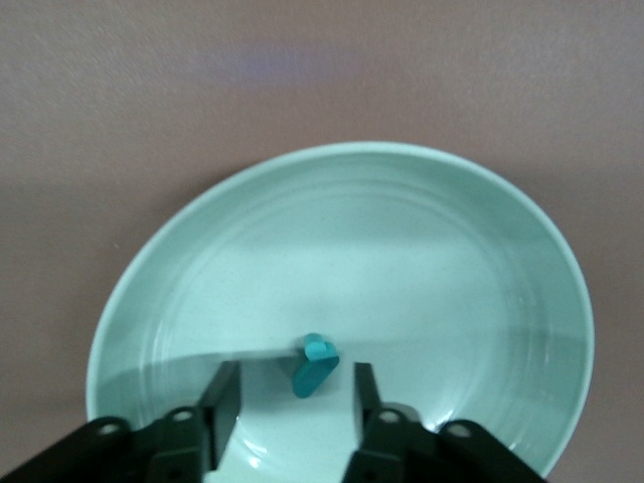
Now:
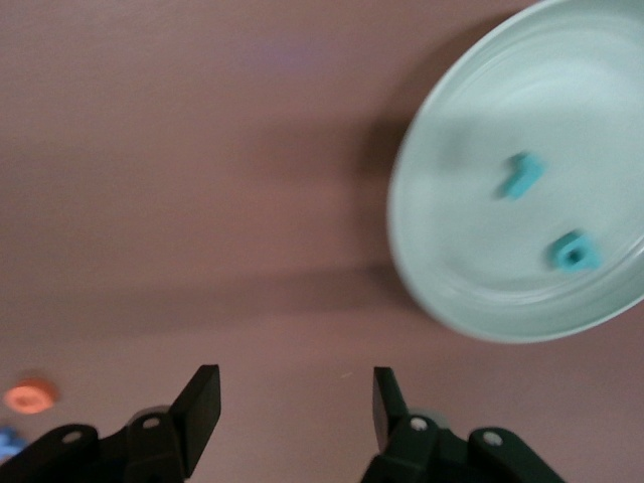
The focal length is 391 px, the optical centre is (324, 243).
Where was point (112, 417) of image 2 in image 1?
out of view
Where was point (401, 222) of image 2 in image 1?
hidden
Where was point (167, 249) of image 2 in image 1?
out of view
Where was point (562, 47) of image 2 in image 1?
[339, 211]
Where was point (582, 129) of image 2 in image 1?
[388, 306]
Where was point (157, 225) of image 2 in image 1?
out of view
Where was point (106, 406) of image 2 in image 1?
out of view
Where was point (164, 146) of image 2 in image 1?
out of view
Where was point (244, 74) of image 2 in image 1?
out of view
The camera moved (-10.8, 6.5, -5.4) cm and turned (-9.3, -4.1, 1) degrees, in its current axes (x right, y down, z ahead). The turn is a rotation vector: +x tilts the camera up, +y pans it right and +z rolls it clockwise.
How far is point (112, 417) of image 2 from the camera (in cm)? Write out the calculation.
Match in image 1: out of view, so can't triangulate
Depth by eye ~ 29.4 cm
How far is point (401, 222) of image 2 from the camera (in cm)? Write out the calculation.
Match in image 1: hidden, so can't triangulate
Depth by eye ~ 22.1 cm
